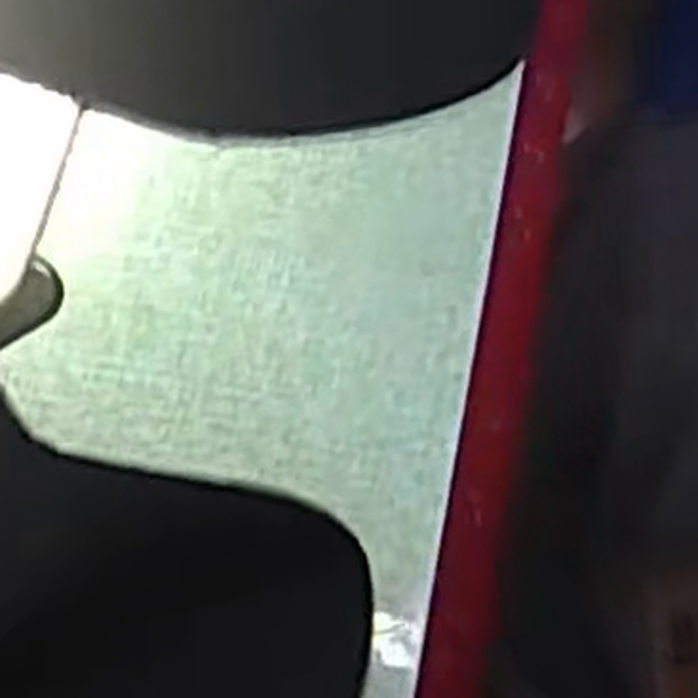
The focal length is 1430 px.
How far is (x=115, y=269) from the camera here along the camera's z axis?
0.371 m

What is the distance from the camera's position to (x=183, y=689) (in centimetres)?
31.8

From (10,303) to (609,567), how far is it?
0.753ft

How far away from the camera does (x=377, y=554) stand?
1.122ft

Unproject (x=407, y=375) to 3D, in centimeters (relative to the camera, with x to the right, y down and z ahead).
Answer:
(1.5, 0.6, 35.9)

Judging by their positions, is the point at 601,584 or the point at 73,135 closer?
the point at 73,135

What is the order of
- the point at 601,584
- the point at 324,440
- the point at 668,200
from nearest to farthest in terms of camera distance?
the point at 324,440 < the point at 601,584 < the point at 668,200

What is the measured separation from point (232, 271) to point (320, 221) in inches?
1.05

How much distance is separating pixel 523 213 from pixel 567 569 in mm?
154

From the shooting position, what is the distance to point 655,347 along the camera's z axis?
521 millimetres

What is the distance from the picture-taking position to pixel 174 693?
0.318 meters

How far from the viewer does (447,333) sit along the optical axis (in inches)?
14.25

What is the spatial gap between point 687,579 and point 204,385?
202 mm

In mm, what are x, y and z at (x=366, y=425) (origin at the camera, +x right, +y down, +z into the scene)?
(4, 18, 355)

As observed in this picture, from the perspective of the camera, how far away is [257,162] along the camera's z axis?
381 mm

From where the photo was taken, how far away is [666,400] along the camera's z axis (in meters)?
0.512

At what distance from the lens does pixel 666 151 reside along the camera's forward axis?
1.830ft

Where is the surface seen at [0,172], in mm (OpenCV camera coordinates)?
(-94, -48, 381)

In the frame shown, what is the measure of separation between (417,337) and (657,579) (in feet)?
0.550

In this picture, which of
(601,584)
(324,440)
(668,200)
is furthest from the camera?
(668,200)

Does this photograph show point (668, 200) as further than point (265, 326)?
Yes

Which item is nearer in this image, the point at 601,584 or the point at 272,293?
the point at 272,293

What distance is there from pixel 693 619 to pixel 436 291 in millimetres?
172
